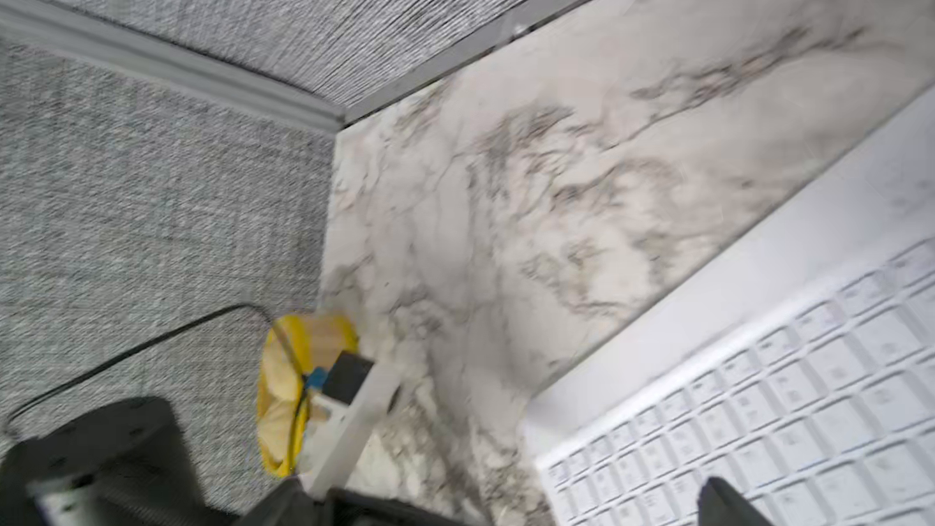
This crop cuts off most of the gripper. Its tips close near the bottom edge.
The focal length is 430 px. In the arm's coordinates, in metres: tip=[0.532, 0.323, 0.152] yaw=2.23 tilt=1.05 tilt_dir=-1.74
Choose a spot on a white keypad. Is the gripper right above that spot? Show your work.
White keypad: at (893, 399)
Where the gripper would land: (752, 449)
Error right in the picture ≈ 0.049 m
Error up in the picture ≈ 0.020 m
Picture right, in the arm's axes = (cos(yaw), sin(yaw)) = (cos(2.23), sin(2.23)) = (-0.612, 0.790)
Picture up, in the arm's axes = (-sin(yaw), cos(yaw)) = (-0.790, -0.612)
Move = error right × picture right + error up × picture up = 0.049 × (-0.612, 0.790) + 0.020 × (-0.790, -0.612) = (-0.046, 0.026) m
Goal = tip + move = (0.532, 0.323) + (-0.046, 0.026) = (0.486, 0.349) m
Distance to move = √((-0.046)² + 0.026²) = 0.053 m
Lined up (within 0.02 m)? 0.053 ≥ 0.02, so no
